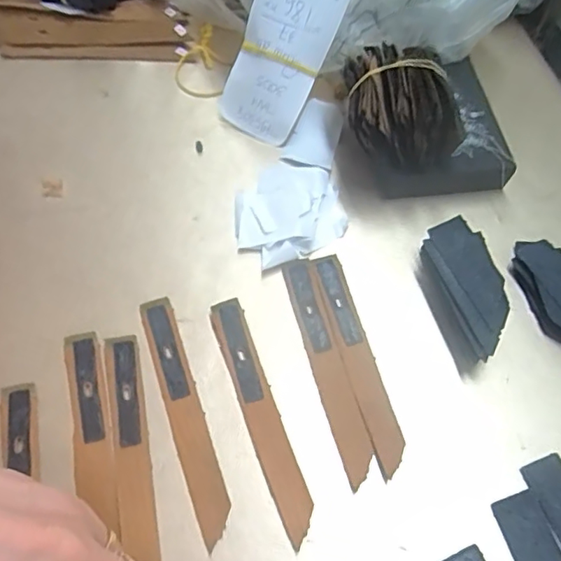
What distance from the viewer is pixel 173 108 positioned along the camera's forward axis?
386mm

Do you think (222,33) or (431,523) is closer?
(431,523)

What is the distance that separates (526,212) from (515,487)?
0.170 metres

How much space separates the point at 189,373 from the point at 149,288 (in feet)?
0.178

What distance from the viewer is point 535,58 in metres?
0.411

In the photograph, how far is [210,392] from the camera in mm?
284

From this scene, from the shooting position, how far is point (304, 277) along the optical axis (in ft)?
1.038

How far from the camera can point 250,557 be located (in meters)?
0.245

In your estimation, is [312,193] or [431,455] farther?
[312,193]

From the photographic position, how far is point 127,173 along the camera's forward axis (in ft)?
1.157

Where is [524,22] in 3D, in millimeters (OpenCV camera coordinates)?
(184, -194, 427)

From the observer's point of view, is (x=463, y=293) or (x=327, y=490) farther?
(x=463, y=293)

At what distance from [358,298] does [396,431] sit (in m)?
0.078

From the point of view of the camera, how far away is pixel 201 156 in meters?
0.364

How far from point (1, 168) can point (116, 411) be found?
0.179 meters

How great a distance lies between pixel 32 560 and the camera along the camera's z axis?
173 mm

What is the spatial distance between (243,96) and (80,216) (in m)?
0.126

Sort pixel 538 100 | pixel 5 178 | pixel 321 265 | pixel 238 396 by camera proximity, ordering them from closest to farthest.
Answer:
pixel 238 396 < pixel 321 265 < pixel 5 178 < pixel 538 100

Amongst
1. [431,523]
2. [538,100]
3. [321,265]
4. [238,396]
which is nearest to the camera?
[431,523]

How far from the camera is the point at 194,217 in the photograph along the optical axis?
1.112 feet

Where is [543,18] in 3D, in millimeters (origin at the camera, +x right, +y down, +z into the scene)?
(202, -200, 433)

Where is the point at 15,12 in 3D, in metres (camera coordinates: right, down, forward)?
(-0.179, -0.180, 0.405)

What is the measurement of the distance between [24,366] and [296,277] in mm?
148
